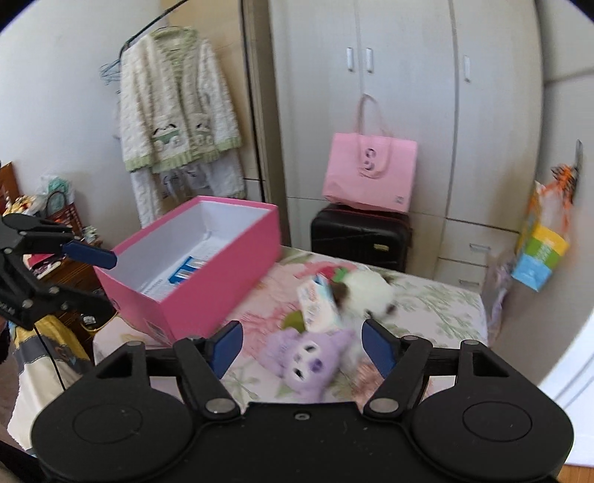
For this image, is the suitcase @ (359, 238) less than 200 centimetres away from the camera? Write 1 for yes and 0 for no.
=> 1
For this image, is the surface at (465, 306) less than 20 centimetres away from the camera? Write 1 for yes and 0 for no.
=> 0
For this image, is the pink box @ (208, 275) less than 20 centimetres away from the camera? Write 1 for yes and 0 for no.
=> 0
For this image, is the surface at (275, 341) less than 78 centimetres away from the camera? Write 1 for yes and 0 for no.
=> 1
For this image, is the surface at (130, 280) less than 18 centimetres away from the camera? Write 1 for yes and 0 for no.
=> 0
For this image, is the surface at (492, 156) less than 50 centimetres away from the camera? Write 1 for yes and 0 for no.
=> 0
